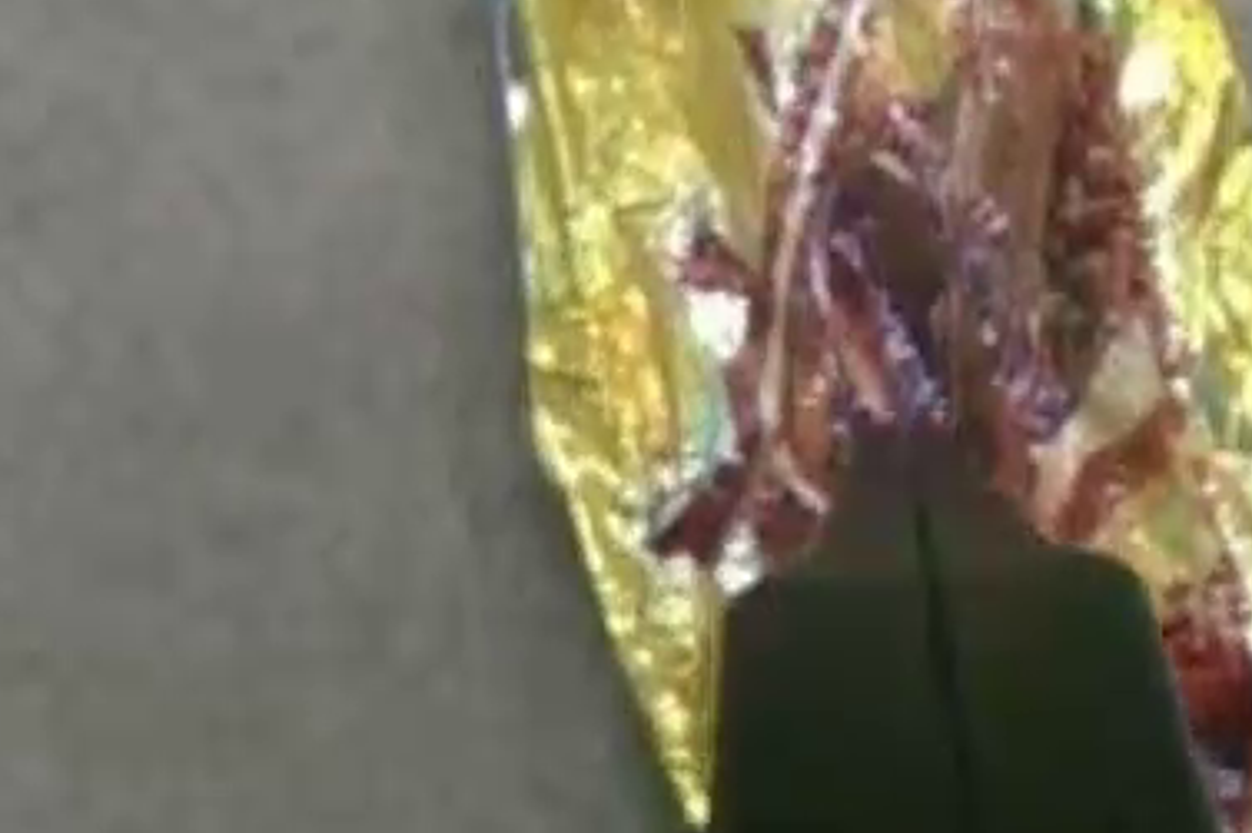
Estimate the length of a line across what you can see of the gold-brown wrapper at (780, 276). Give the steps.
Physical size ~ 7.0 cm
Endpoints: (529, 382), (1239, 85)
Apparent size = sqrt((1239 - 529)**2 + (382 - 85)**2) = 770 px
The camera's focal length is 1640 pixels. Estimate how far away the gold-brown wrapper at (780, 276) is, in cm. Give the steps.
Depth = focal length * physical size / apparent size = 1640 * 7.0 / 770 = 14.9 cm
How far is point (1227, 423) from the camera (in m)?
0.152
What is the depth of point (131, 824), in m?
0.123
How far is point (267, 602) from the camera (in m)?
0.131
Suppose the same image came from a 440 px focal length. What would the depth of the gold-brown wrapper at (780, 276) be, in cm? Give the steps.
Depth = focal length * physical size / apparent size = 440 * 7.0 / 770 = 4.0 cm
